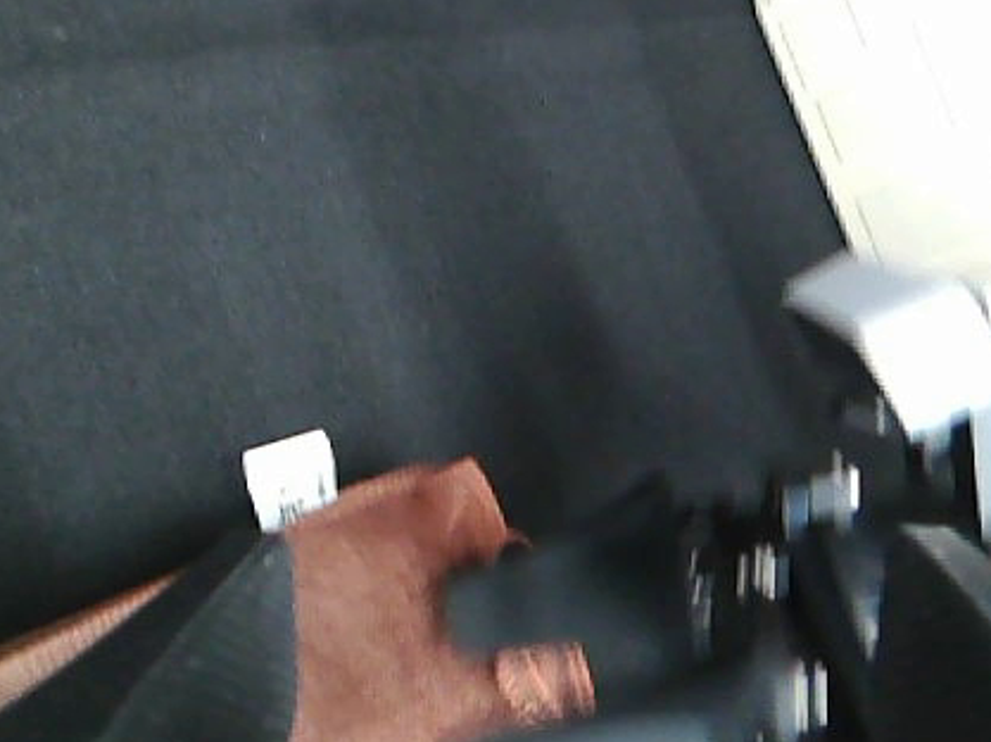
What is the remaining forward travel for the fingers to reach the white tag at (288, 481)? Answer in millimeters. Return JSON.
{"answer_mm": 204}
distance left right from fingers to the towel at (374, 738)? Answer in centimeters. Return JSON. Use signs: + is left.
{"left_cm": 5.7}
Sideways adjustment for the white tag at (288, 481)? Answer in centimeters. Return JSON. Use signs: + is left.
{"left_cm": 8.4}
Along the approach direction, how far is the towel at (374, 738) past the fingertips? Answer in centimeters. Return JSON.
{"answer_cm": 16.7}
